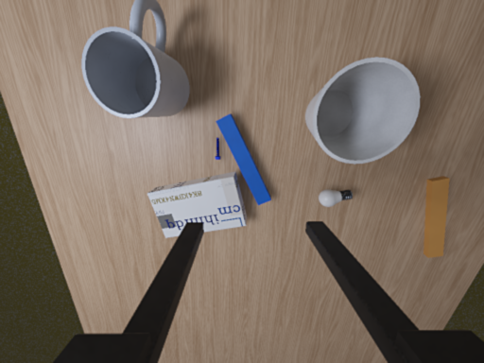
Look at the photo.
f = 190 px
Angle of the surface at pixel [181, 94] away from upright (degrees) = 0
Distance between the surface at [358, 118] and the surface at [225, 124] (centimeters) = 15.5
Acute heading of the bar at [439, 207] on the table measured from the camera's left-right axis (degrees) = 75
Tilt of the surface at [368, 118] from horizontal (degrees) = 81
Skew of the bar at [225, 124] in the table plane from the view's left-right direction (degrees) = 64
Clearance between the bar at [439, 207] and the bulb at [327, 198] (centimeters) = 10.0
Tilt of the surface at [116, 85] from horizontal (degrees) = 90
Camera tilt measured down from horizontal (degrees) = 70
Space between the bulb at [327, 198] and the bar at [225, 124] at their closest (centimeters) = 6.5
